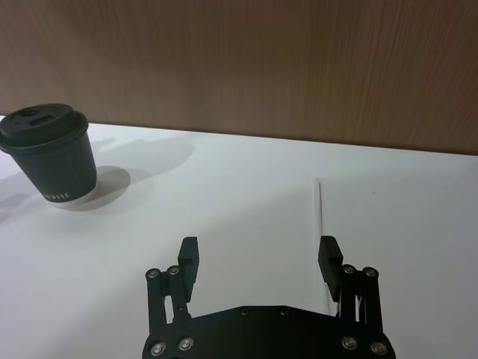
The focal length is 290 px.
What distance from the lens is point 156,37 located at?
417mm

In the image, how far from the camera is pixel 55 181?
1.067 ft

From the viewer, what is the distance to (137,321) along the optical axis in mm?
249

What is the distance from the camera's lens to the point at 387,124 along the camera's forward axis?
0.42m

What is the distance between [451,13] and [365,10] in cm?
9.1

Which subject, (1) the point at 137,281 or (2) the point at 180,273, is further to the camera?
(1) the point at 137,281

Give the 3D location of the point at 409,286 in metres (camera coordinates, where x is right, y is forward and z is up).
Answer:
(0.156, 0.268, -0.099)

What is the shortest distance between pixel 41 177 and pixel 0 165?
7.43 inches

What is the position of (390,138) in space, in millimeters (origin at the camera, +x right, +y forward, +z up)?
(224, 434, 61)

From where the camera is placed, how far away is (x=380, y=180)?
38.7cm

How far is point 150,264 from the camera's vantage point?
293 mm

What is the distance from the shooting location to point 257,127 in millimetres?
473

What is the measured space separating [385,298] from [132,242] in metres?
0.26

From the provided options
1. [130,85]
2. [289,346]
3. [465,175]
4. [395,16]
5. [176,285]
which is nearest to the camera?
[289,346]

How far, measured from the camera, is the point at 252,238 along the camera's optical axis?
1.040 ft

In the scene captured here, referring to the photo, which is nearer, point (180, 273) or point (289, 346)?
point (289, 346)

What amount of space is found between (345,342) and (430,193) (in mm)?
339
